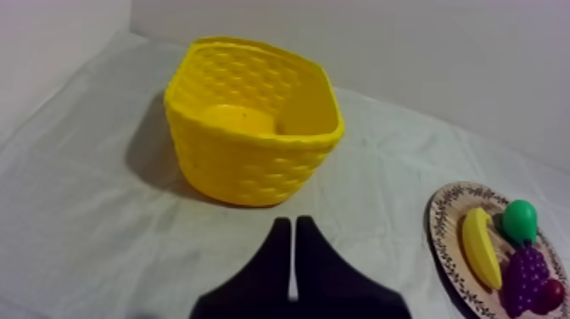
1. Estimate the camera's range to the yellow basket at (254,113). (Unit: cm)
Around 51.6cm
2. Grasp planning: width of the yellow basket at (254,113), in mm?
Around 178mm
